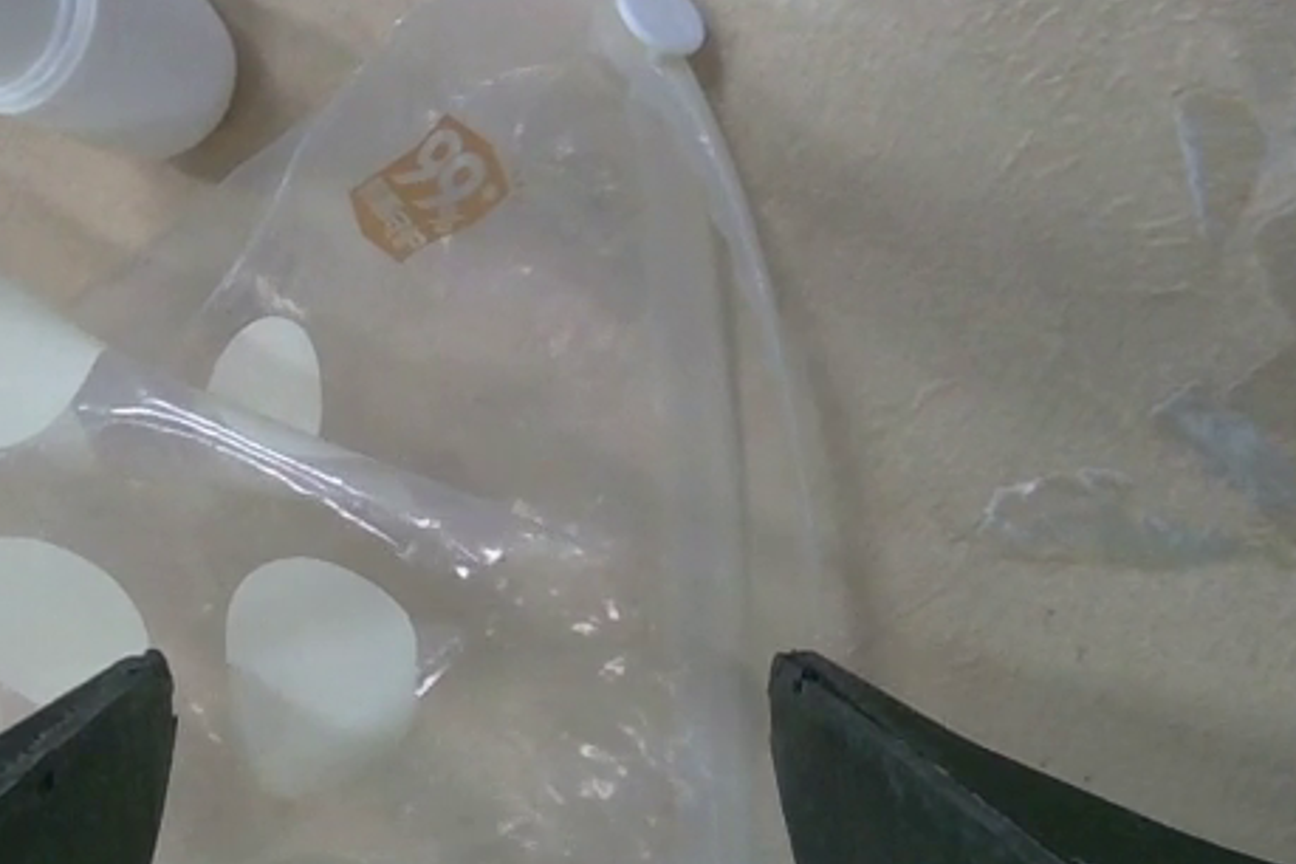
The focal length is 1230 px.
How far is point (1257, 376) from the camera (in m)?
0.17
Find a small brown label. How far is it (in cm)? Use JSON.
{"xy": [441, 184], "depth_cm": 16.7}
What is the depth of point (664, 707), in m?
0.20
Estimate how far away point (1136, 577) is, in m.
0.17
